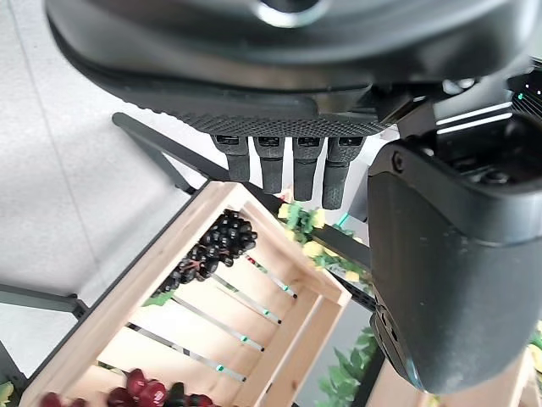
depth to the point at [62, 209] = 57.2cm
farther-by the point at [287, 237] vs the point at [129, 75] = 38.4cm
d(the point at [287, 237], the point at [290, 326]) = 28.2cm
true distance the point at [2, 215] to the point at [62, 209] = 9.9cm
